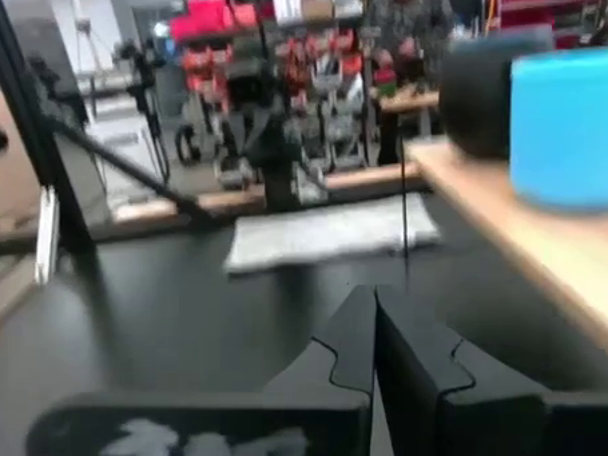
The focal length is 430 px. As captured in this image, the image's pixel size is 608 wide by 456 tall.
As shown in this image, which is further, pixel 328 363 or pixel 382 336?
pixel 382 336

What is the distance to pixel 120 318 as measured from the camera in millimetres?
529

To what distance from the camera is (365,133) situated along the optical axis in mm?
2465

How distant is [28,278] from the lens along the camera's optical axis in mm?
675

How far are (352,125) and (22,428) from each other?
2.161 meters

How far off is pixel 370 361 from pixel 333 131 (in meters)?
2.328

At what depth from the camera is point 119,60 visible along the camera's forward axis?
10.780 ft

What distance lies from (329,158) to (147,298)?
192.3 cm

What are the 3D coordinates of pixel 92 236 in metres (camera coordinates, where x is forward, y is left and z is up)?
(0.782, 0.372, -0.014)

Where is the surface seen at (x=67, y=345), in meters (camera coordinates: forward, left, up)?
(0.494, 0.263, -0.131)

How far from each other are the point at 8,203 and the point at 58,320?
3.507 meters

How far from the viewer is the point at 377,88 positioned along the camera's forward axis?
104.28 inches

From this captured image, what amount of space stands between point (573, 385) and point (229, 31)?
2279 millimetres

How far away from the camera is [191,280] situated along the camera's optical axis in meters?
0.595

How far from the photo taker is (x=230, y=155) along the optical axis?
568 mm

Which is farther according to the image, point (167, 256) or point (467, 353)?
point (167, 256)

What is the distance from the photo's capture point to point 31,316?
22.33 inches

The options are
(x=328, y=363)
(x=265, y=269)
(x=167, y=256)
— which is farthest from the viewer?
(x=167, y=256)

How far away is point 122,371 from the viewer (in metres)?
0.439

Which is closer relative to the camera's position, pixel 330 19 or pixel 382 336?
pixel 382 336

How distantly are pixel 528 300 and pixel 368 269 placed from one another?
190 mm

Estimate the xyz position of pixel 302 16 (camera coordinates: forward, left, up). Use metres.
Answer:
(2.054, 0.004, 1.008)

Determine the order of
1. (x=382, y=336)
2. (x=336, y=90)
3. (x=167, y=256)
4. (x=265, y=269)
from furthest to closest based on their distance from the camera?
1. (x=336, y=90)
2. (x=167, y=256)
3. (x=265, y=269)
4. (x=382, y=336)
